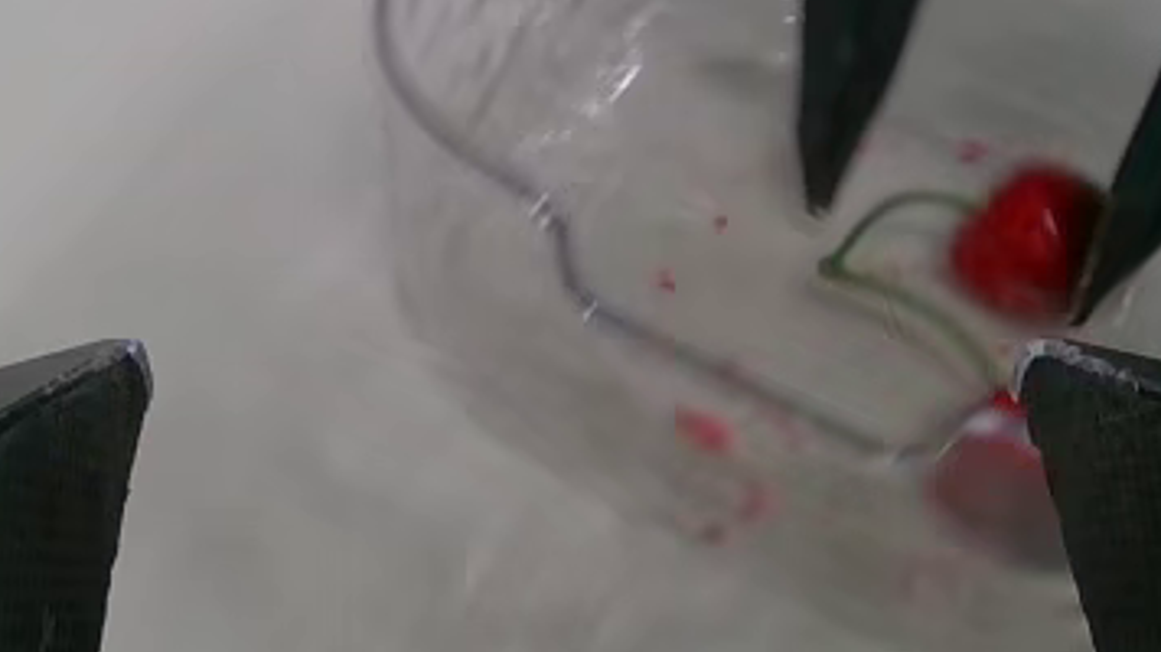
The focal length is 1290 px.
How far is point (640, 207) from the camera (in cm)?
25.5
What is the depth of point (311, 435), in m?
0.226
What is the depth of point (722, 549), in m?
0.211
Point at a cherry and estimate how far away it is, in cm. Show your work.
Location: (1022, 252)
Edge pixels: (997, 312), (1048, 168)
Span in pixels = √((1048 - 997)² + (312 - 168)²) = 153 px
Physical span ≈ 2.7 cm
Depth = focal length · physical span / span in pixels = 1290 · 2.7 / 153 = 22.8 cm
